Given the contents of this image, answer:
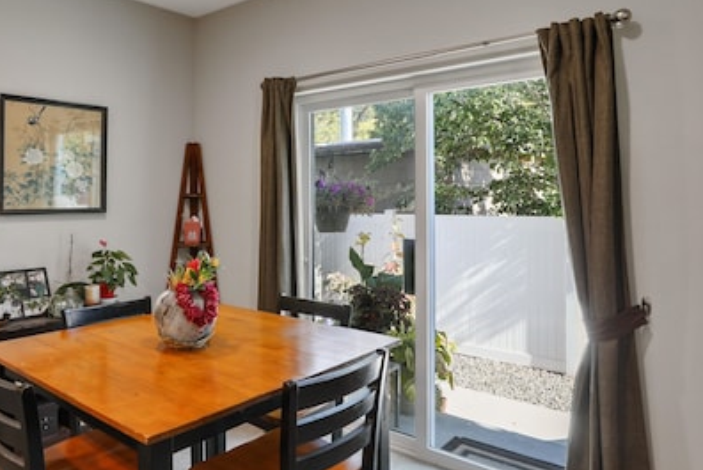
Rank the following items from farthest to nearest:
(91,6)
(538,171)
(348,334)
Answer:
(91,6) > (538,171) > (348,334)

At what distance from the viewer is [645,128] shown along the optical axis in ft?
7.39

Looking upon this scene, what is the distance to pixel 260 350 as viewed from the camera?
1.89 m

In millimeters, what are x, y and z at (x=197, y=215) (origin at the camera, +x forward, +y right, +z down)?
(3834, -1131, -143)

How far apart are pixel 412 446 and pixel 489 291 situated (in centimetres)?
96

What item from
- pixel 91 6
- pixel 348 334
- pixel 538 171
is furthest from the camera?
pixel 91 6

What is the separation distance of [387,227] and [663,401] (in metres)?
1.48

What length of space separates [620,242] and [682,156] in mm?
384

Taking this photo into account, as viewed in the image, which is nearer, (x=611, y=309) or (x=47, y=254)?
(x=611, y=309)

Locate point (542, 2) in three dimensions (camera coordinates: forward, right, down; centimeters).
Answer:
(245, 83, -103)

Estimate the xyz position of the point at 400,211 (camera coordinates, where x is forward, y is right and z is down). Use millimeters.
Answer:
(3061, 259, -132)

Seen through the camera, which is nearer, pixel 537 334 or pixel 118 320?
pixel 118 320

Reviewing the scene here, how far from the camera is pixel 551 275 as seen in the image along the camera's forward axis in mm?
2654

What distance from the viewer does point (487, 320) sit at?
2.84 metres

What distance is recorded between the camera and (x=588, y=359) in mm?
2309

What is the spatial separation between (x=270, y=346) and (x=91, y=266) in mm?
1895

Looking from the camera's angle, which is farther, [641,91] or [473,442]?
[473,442]

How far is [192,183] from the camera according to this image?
382 centimetres

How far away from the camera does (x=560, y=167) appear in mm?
2337

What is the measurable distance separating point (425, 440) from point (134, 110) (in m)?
2.73

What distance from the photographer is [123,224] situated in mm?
3452

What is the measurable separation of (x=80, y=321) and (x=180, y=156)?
6.12 ft

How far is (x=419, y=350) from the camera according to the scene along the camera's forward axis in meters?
2.97
